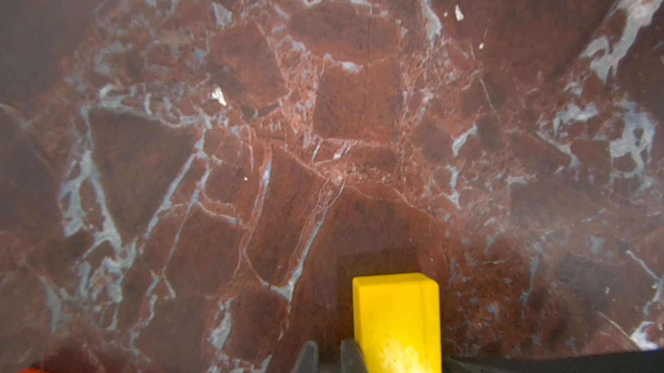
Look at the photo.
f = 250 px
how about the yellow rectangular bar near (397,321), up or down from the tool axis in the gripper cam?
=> up
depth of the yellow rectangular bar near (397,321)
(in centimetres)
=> 9 cm
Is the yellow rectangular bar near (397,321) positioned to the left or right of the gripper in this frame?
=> right
